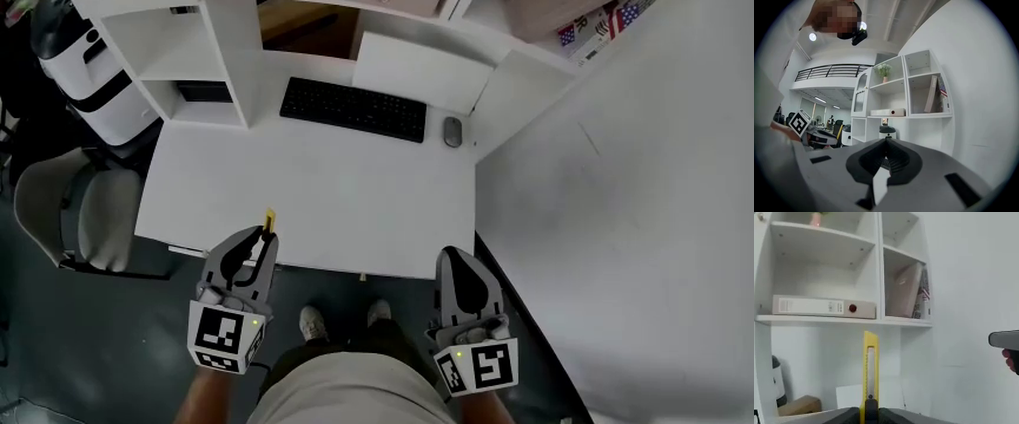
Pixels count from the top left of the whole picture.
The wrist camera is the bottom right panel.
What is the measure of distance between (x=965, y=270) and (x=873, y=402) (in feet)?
3.335

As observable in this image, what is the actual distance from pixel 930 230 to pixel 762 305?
1.145 m

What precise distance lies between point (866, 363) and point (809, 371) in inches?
50.01

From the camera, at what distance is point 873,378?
10.6 centimetres

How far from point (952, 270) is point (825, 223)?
808 mm

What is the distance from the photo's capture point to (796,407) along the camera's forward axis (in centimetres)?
76.4

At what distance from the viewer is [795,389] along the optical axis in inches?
43.62

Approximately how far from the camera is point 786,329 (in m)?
1.211

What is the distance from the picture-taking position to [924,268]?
26.93 inches

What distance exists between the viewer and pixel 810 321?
0.377m

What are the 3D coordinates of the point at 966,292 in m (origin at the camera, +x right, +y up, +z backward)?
(0.511, 0.171, -0.854)

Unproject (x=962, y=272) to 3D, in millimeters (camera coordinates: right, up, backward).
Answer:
(504, 308, -878)

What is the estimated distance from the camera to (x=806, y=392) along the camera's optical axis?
3.509ft

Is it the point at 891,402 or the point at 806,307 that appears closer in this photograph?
the point at 806,307

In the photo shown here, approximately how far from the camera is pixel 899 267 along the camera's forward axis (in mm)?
732

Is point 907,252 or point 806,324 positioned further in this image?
point 907,252

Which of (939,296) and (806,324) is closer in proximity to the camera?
(806,324)
